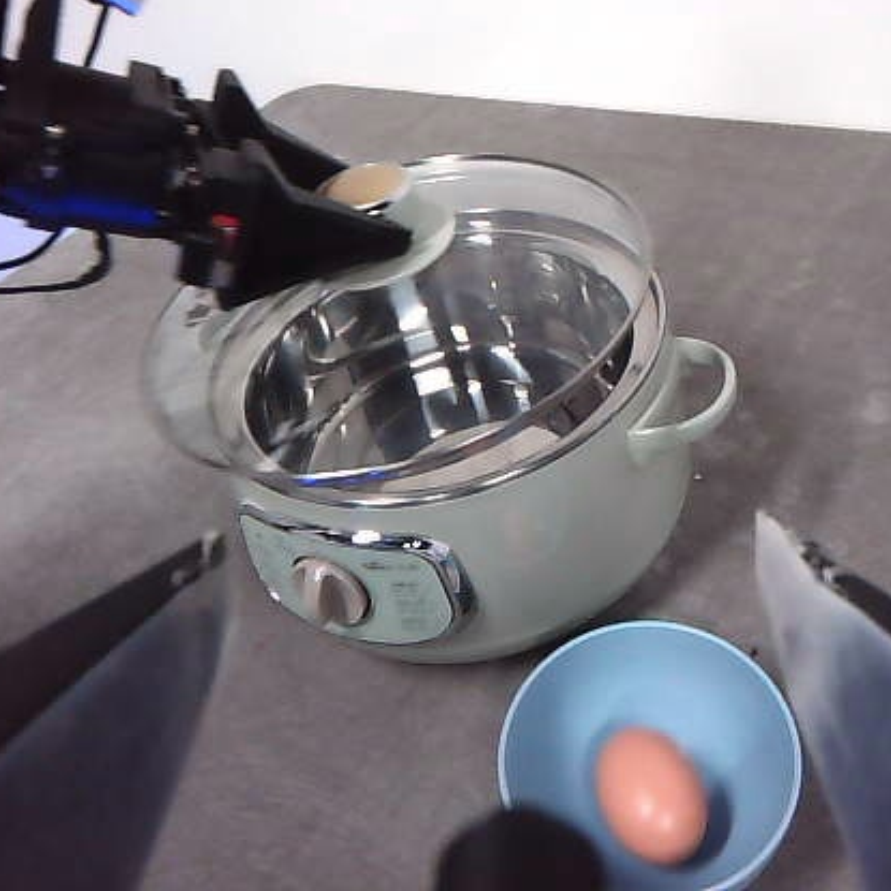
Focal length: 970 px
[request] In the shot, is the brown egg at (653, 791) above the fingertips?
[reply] No
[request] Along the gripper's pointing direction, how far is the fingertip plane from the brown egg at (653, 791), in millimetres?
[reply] About 186 millimetres
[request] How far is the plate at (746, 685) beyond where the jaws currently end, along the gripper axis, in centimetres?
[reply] About 21.6 centimetres
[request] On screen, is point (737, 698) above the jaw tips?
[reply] No
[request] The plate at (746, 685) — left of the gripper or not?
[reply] No
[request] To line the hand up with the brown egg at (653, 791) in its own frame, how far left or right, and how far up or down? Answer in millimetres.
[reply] 60 millimetres to the right, then 224 millimetres down
